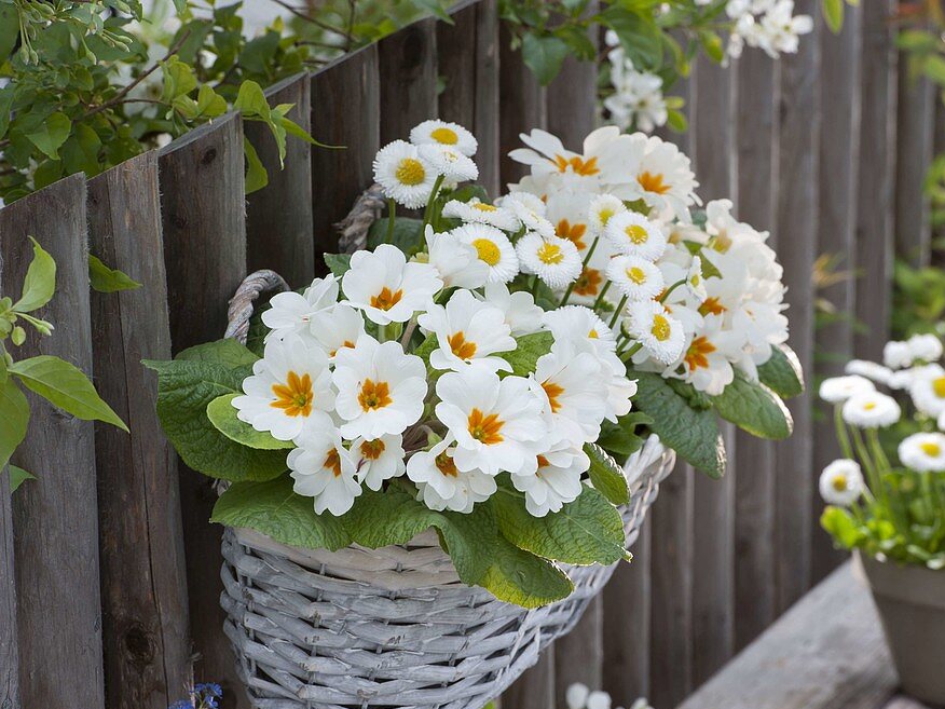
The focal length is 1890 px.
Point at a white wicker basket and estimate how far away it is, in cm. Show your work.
Pixel: (389, 617)
Endpoints: (226, 628), (603, 586)
Span in pixels = √((603 − 226)² + (628 − 586)²) = 379 px
True span ≈ 20.2 cm
Distance from the camera = focal length × true span ÷ span in pixels = 1890 × 20.2 ÷ 379 = 100.7 cm
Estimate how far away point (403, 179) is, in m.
1.03
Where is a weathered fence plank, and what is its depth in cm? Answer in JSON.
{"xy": [202, 319], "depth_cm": 105.9}
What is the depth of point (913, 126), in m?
2.03
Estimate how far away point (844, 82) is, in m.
1.82
